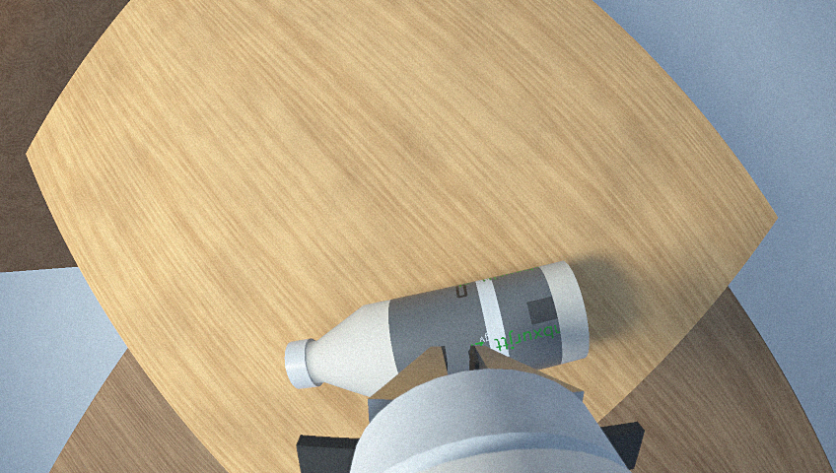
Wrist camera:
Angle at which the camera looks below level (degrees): 84°
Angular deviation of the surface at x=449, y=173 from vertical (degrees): 90°
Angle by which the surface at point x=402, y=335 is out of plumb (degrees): 65°
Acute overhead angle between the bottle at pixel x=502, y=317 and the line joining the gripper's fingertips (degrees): 13°
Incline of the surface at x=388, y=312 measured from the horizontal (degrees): 57°
